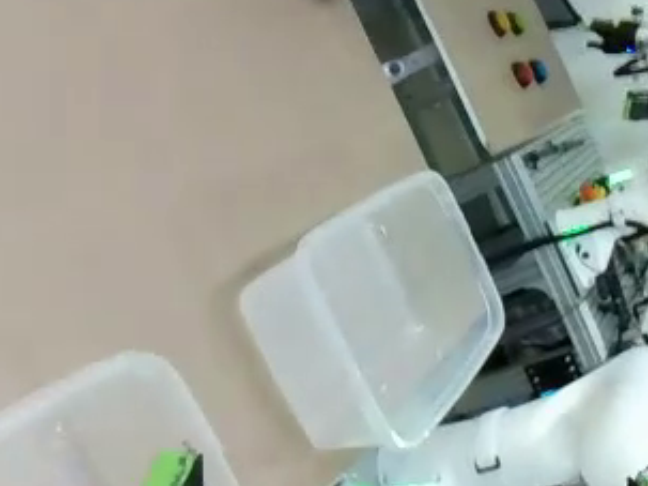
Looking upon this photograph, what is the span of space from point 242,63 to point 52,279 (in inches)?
15.23

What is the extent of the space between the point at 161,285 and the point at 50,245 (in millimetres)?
110

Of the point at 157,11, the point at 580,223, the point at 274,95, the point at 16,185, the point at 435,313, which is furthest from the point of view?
the point at 580,223

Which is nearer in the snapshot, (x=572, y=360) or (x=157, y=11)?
(x=157, y=11)

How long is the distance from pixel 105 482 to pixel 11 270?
166 mm

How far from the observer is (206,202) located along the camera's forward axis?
72.4 cm

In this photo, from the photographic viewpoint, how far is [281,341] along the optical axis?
0.687m

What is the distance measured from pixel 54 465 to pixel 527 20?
96.93 inches

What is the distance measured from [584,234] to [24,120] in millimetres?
1678

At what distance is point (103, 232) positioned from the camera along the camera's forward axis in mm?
611

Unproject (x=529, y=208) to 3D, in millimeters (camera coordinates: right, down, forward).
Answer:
(543, -94, 2007)

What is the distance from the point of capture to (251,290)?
2.288ft

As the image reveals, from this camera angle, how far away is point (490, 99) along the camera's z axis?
200.2 centimetres

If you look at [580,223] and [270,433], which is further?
[580,223]

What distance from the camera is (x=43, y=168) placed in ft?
1.912

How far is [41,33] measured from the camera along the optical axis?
62.6 centimetres

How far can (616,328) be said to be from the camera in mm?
2166

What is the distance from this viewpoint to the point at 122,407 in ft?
1.808

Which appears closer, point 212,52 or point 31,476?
point 31,476

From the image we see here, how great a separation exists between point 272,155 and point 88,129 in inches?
9.60

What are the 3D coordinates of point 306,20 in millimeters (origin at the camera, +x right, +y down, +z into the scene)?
(-25, -294, 999)

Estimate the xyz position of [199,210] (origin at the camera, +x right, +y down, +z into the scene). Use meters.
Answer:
(-0.115, -0.030, 0.713)

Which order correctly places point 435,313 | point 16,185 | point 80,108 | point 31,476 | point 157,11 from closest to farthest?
1. point 31,476
2. point 16,185
3. point 80,108
4. point 157,11
5. point 435,313
